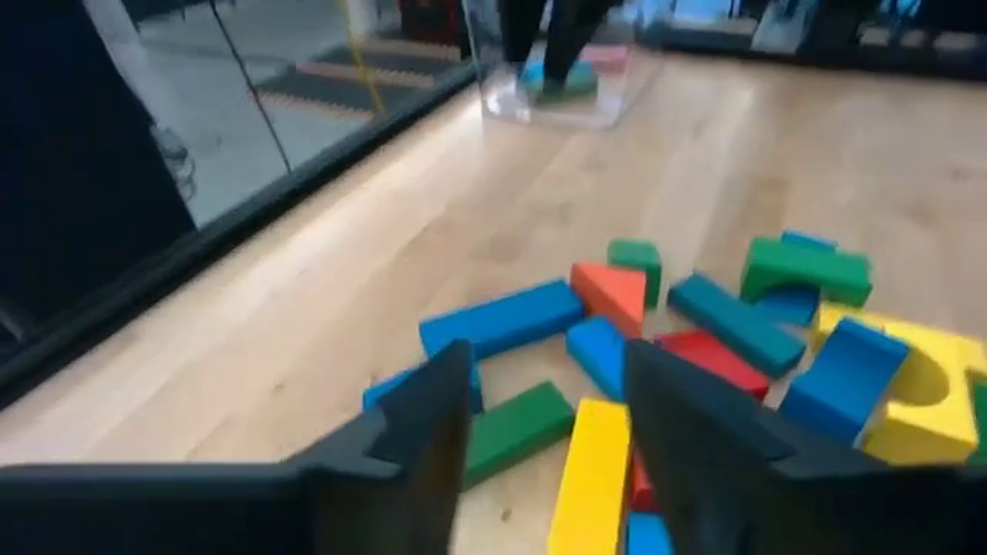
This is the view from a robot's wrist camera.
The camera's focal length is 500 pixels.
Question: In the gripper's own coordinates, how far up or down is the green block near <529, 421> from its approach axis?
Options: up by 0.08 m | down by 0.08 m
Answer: down by 0.08 m

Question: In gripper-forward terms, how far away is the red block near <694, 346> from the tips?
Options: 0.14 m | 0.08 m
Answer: 0.14 m

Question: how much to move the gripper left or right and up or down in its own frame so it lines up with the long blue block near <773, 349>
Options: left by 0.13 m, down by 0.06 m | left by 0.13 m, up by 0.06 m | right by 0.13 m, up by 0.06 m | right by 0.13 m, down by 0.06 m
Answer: right by 0.13 m, down by 0.06 m

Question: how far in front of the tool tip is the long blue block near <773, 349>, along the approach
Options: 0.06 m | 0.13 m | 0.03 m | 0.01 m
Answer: 0.13 m

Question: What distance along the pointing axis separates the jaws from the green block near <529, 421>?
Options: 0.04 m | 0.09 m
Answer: 0.09 m

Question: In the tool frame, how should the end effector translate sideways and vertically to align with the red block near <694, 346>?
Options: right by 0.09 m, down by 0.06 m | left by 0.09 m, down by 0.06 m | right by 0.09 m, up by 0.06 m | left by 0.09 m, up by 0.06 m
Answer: right by 0.09 m, down by 0.06 m

